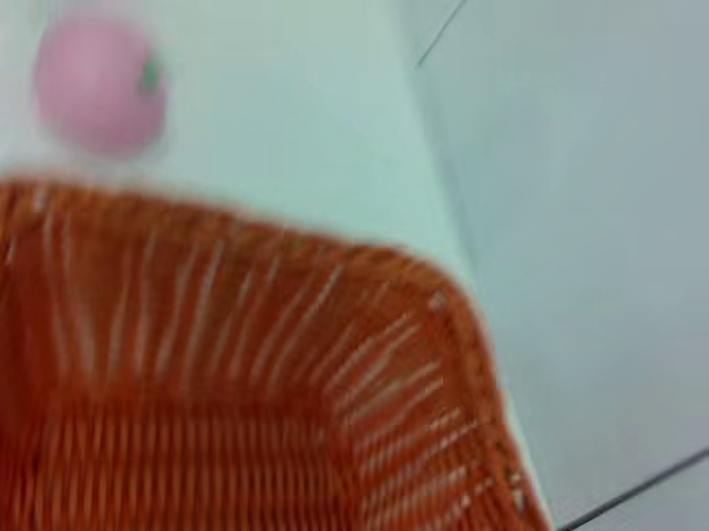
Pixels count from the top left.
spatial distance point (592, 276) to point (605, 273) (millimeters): 9
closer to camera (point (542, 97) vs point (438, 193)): point (542, 97)
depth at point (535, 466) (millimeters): 390
